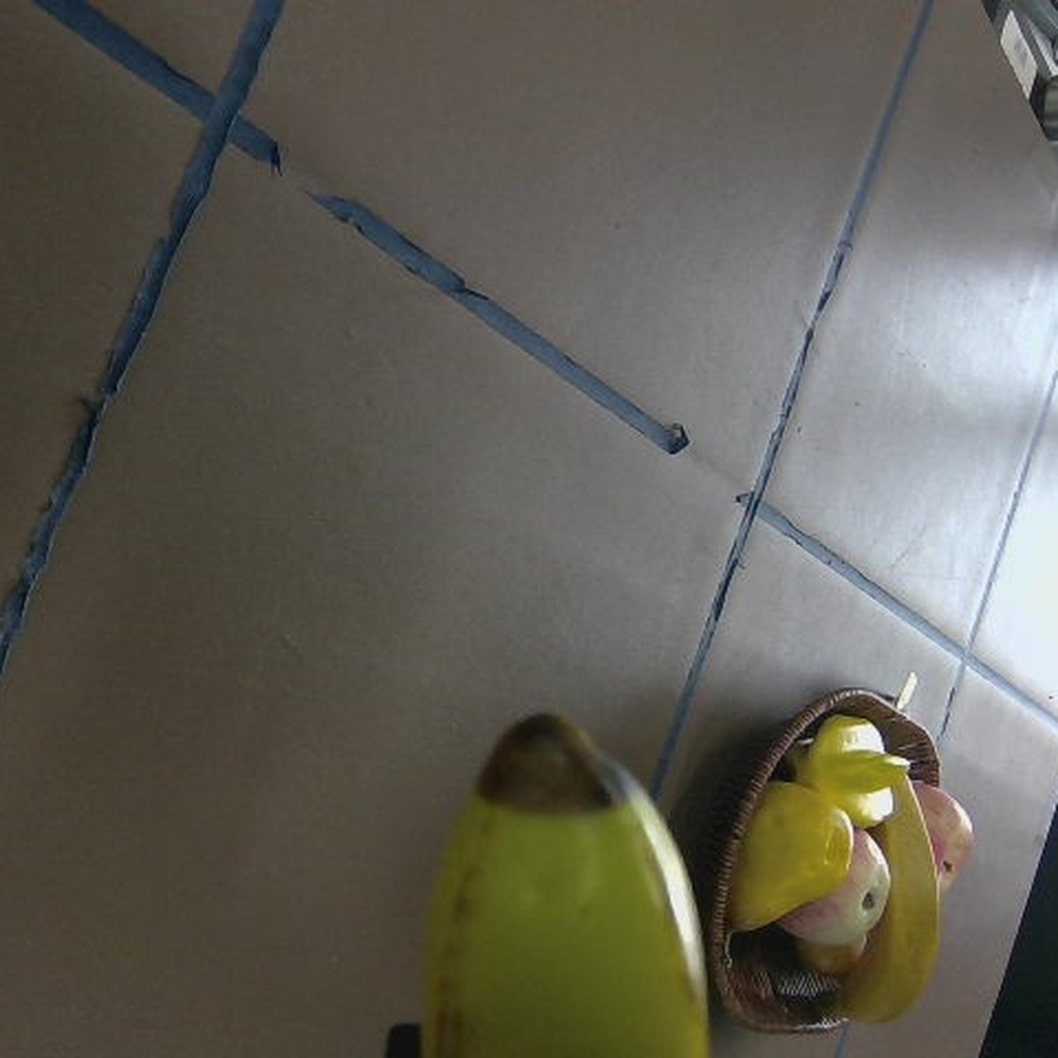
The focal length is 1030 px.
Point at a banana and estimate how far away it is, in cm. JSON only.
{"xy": [563, 926], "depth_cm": 11.4}
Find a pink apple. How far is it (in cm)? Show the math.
Location: (843, 915)
Endpoints: (811, 942), (883, 855)
Apparent size = √((883 − 811)² + (942 − 855)²) = 113 px
Real size ≈ 7.0 cm
Distance = focal length × real size ÷ apparent size = 1030 × 7.0 ÷ 113 = 63.8 cm
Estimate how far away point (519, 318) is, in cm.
46.5
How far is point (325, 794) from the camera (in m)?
0.436
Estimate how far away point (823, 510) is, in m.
0.684
